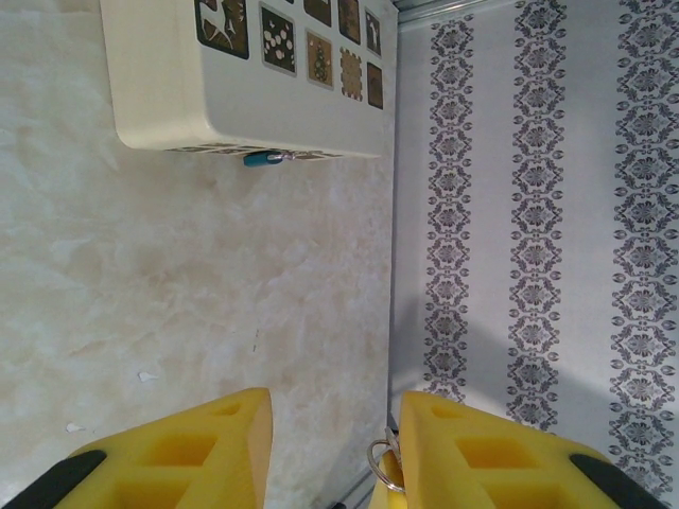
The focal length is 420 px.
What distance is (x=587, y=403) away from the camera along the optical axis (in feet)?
1.931

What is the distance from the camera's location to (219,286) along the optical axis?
349mm

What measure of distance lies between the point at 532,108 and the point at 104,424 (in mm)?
672

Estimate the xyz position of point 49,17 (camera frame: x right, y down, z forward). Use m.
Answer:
(-0.159, -0.135, 0.232)

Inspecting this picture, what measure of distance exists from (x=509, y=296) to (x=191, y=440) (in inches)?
25.43

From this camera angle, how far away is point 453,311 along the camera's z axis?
0.686m

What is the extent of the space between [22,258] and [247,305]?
18.6 centimetres

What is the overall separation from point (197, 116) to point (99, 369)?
0.553 feet

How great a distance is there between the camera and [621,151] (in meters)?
0.575

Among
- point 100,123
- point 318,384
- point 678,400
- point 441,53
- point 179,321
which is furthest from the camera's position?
point 441,53

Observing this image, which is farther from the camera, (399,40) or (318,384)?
(399,40)

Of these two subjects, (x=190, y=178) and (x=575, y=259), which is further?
(x=575, y=259)

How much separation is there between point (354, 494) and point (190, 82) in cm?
55.6

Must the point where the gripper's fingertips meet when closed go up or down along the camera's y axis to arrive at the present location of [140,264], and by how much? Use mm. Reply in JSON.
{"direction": "up", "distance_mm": 30}

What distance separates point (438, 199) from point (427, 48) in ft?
0.870

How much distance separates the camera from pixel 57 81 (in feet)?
0.774

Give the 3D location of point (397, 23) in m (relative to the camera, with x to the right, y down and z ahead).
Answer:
(0.112, -0.406, 0.717)

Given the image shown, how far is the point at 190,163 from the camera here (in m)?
0.320

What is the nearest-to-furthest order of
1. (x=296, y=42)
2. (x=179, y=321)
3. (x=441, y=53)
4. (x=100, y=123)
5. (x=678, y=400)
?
(x=100, y=123)
(x=296, y=42)
(x=179, y=321)
(x=678, y=400)
(x=441, y=53)

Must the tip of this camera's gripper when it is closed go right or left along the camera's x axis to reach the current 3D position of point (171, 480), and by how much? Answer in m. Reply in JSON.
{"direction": "left", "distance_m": 0.024}

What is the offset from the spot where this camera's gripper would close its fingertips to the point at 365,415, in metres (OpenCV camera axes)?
(0.047, 0.191, 0.504)

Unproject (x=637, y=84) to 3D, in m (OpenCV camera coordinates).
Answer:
(0.418, -0.239, 0.567)

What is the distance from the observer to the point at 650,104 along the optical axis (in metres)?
0.559

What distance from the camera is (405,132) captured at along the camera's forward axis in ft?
2.405

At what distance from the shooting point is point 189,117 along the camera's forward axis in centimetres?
22.9

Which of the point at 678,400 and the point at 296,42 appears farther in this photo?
the point at 678,400

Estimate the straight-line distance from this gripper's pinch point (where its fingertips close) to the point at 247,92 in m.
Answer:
0.212
